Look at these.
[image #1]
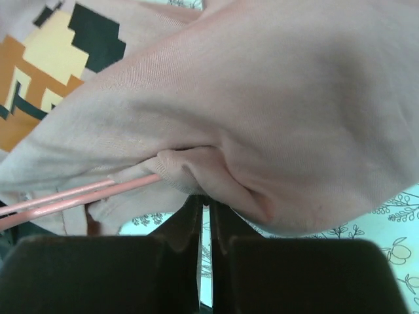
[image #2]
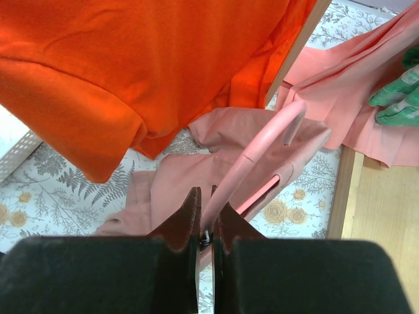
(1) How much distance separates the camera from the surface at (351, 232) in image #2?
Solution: The z-distance from the camera to the surface at (351, 232) in image #2 is 41.6 centimetres.
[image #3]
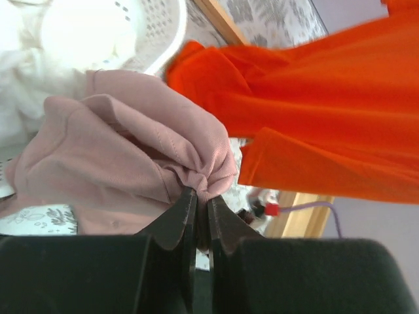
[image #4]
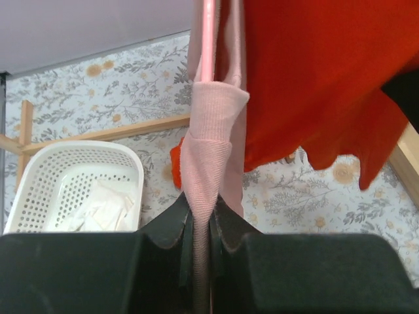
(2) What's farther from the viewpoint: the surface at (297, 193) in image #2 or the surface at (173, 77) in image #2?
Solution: Seen from the camera, of the surface at (297, 193) in image #2 and the surface at (173, 77) in image #2 the further one is the surface at (297, 193) in image #2.
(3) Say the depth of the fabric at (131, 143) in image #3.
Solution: Seen from the camera, the fabric at (131, 143) in image #3 lies at a depth of 16.8 centimetres.
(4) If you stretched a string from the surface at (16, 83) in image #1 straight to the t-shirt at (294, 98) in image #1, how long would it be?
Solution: As the crow flies, the surface at (16, 83) in image #1 to the t-shirt at (294, 98) in image #1 is 16.5 centimetres.
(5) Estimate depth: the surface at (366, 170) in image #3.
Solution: The distance between the lens and the surface at (366, 170) in image #3 is 25.3 centimetres.
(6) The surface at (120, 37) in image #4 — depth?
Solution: In camera coordinates, the surface at (120, 37) in image #4 has a depth of 68.1 centimetres.
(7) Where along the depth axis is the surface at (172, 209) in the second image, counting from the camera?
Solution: Along the camera's viewing axis, the surface at (172, 209) in the second image is 39.7 centimetres out.
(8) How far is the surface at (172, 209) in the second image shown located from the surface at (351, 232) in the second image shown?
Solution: From the surface at (172, 209) in the second image shown to the surface at (351, 232) in the second image shown it is 29.3 centimetres.
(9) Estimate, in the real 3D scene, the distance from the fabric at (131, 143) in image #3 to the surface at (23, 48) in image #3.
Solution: The vector from the fabric at (131, 143) in image #3 to the surface at (23, 48) in image #3 has a length of 20.0 centimetres.
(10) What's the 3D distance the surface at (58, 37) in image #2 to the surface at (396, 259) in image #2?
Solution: The surface at (58, 37) in image #2 and the surface at (396, 259) in image #2 are 57.5 centimetres apart.
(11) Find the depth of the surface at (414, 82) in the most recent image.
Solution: The distance from the camera to the surface at (414, 82) in the most recent image is 22.1 centimetres.
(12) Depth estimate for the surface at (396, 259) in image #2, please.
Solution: Seen from the camera, the surface at (396, 259) in image #2 lies at a depth of 45.2 centimetres.
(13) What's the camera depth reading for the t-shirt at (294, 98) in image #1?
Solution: The t-shirt at (294, 98) in image #1 sits 10.3 centimetres from the camera.
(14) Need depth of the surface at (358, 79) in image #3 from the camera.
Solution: The camera is separated from the surface at (358, 79) in image #3 by 38.1 centimetres.
